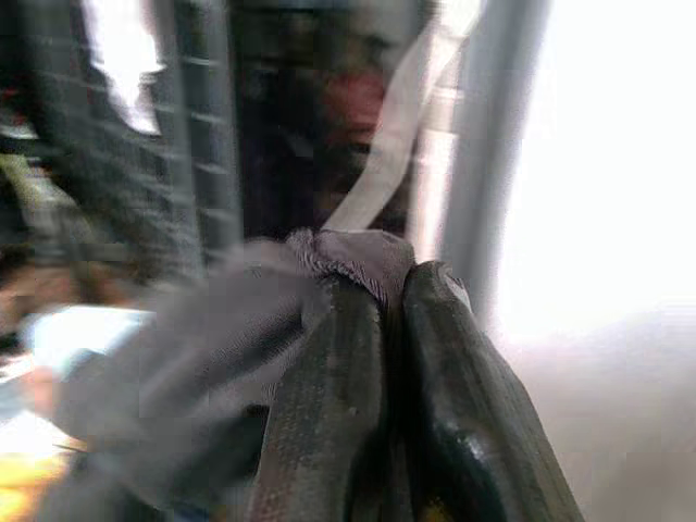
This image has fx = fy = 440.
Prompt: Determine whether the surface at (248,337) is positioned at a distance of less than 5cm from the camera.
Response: No

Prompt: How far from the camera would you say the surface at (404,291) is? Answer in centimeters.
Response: About 8.2cm

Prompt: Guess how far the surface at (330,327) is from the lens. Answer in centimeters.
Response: About 6.8cm

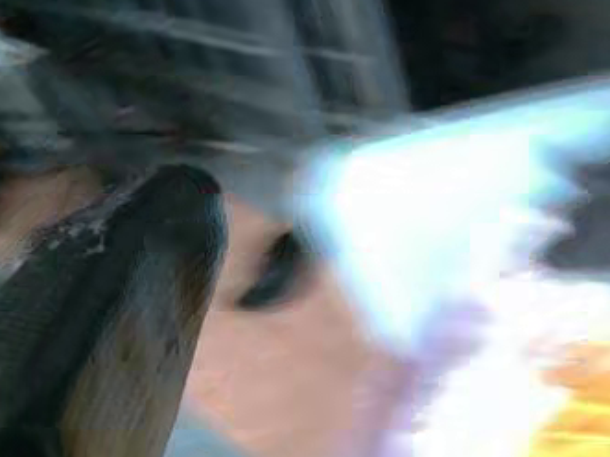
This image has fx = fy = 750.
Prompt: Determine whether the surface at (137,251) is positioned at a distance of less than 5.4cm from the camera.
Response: No

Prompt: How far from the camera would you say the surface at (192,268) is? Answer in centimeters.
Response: About 8.9cm

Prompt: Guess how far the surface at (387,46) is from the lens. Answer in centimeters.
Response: About 110.5cm

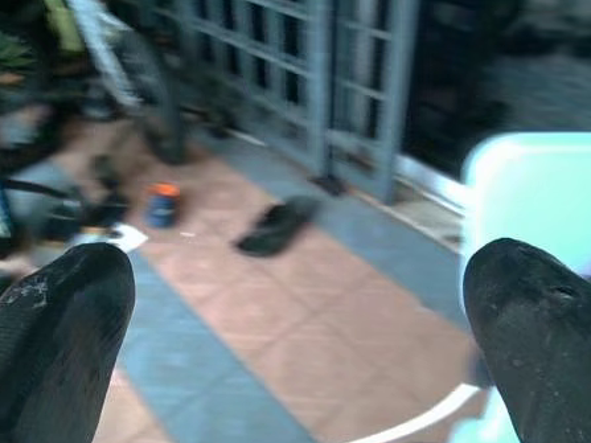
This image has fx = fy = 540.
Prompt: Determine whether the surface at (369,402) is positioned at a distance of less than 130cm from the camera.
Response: Yes

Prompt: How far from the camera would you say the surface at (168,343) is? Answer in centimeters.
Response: About 102.1cm

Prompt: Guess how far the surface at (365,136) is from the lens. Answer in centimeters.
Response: About 129.3cm

